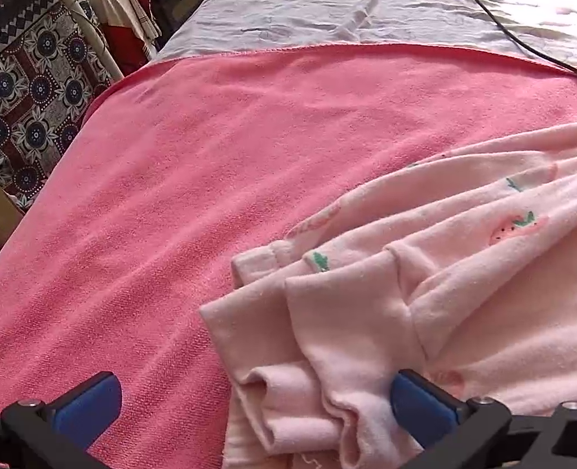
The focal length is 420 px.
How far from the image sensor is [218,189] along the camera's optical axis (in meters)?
0.25

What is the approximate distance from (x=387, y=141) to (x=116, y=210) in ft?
0.56

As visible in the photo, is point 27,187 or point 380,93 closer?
point 380,93

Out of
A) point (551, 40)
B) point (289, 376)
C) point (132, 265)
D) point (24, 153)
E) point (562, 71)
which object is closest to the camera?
point (289, 376)

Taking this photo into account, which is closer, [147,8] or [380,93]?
[380,93]

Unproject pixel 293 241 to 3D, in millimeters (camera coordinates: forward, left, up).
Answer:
(176, -2, -3)

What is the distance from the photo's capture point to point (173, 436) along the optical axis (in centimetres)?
15.6

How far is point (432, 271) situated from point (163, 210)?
0.517 feet

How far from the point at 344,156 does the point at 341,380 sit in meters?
0.15

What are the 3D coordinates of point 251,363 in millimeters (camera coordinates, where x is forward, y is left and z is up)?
(151, 14, -48)

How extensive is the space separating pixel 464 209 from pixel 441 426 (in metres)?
0.12

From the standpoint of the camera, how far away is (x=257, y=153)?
0.27 metres

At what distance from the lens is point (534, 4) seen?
14.42 inches

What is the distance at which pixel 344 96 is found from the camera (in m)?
0.29

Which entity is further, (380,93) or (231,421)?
(380,93)

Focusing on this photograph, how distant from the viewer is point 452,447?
72 mm

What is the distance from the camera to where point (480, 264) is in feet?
0.51

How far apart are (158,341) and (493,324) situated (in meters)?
0.15

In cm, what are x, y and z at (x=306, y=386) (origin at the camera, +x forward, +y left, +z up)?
(14.0, -0.7, -5.3)

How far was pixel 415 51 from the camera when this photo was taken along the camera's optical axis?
31.0cm

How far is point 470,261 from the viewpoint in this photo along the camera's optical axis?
0.16 meters

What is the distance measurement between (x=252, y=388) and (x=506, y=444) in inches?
3.71

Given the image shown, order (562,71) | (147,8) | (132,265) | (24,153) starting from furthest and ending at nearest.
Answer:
(147,8)
(24,153)
(562,71)
(132,265)
